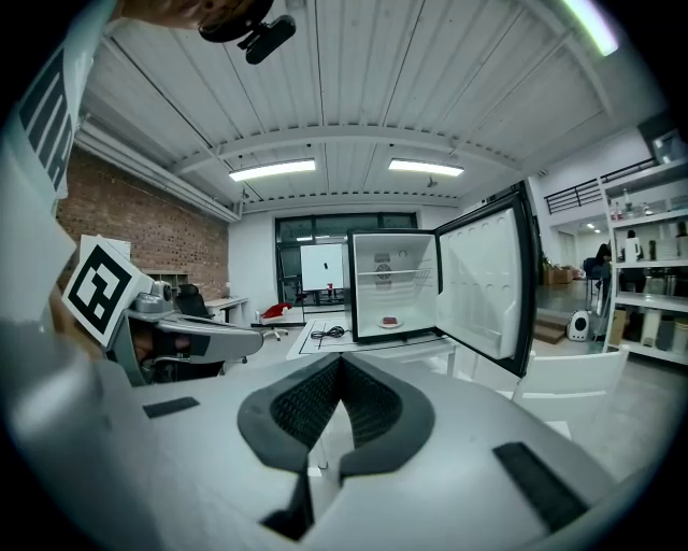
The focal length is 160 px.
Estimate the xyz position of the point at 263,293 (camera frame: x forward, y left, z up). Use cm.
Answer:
(353.6, 181.6, -45.2)

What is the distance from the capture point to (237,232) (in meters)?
3.53

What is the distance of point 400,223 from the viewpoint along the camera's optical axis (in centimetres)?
405.4

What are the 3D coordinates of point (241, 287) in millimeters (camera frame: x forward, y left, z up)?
(3498, 2399, -336)

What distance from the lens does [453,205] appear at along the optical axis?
3704mm

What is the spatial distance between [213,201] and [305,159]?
6.734 feet

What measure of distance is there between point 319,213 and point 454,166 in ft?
9.88

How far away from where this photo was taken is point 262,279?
3.54m

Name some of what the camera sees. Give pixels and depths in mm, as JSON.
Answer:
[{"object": "plate", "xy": [399, 323], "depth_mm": 724}]

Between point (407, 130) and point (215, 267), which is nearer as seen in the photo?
point (407, 130)

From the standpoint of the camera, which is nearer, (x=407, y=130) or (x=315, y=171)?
(x=407, y=130)

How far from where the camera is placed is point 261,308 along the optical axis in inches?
138.52

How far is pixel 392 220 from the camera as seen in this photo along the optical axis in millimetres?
4048

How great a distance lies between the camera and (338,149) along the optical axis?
2066 mm

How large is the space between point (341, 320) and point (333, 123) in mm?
2211

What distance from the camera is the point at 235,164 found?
2025 mm

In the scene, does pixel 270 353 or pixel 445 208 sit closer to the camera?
pixel 270 353

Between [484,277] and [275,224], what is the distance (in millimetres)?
4220
